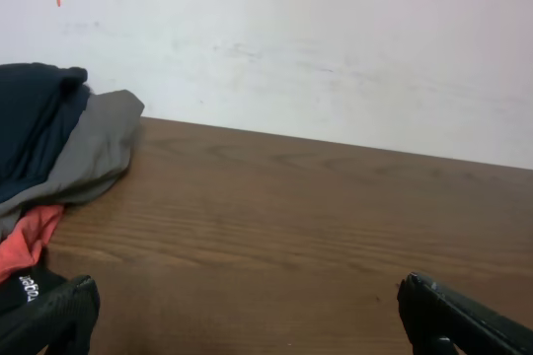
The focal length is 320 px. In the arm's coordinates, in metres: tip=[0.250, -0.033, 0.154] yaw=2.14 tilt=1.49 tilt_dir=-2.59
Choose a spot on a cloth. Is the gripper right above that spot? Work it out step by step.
Cloth: pixel (7, 107)
Spot straight below the gripper: below the picture
Offset right in the picture ≈ -0.264 m
Offset up in the picture ≈ 0.289 m
Picture right, in the arm's axes = (cos(yaw), sin(yaw)) = (cos(2.14), sin(2.14)) = (-0.539, 0.842)
Picture up, in the arm's axes = (-sin(yaw), cos(yaw)) = (-0.842, -0.539)
Move = offset right · picture right + offset up · picture up = -0.264 · (-0.539, 0.842) + 0.289 · (-0.842, -0.539) = (-0.101, -0.378) m
New position = tip + move = (0.250, -0.033) + (-0.101, -0.378) = (0.149, -0.411) m
Distance to move = √((-0.101)² + (-0.378)²) = 0.391 m
Lined up (within 0.02 m)? 0.391 ≥ 0.02, so no
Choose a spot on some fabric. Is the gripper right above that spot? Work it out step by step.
Fabric: pixel (16, 252)
Spot straight below the gripper: below the picture
Offset right in the picture ≈ -0.152 m
Offset up in the picture ≈ 0.113 m
Picture right, in the arm's axes = (cos(yaw), sin(yaw)) = (cos(2.14), sin(2.14)) = (-0.539, 0.842)
Picture up, in the arm's axes = (-sin(yaw), cos(yaw)) = (-0.842, -0.539)
Move = offset right · picture right + offset up · picture up = -0.152 · (-0.539, 0.842) + 0.113 · (-0.842, -0.539) = (-0.013, -0.189) m
New position = tip + move = (0.250, -0.033) + (-0.013, -0.189) = (0.237, -0.222) m
Distance to move = √((-0.013)² + (-0.189)²) = 0.189 m
Lined up (within 0.02 m)? 0.189 ≥ 0.02, so no
